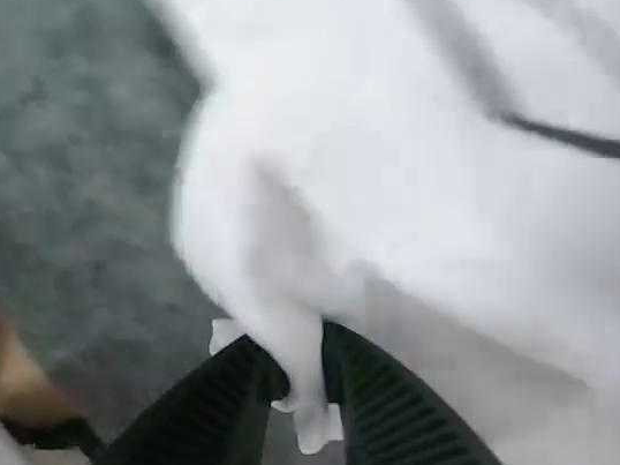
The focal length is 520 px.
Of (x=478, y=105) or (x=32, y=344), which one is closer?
(x=478, y=105)

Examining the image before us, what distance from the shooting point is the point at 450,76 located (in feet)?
0.365

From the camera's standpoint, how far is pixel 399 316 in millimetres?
132

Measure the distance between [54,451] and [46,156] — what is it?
91 millimetres

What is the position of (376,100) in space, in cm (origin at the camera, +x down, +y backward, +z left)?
(-2.9, -11.5, -1.5)

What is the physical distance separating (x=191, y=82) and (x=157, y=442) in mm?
73

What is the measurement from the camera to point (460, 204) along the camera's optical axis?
12.0cm

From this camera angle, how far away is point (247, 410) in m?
0.097

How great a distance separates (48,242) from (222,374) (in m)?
0.061

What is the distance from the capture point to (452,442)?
8.7cm

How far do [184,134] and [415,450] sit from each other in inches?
3.20

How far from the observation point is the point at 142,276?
136 millimetres

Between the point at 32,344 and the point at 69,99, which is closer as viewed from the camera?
the point at 69,99

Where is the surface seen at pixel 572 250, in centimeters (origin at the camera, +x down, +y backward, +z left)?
(0.4, -12.1, -6.1)

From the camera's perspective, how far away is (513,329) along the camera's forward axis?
0.421 feet

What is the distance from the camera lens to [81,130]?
4.73 inches

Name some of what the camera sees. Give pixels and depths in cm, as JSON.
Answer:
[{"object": "white shirt", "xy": [455, 230], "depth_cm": 12.2}]
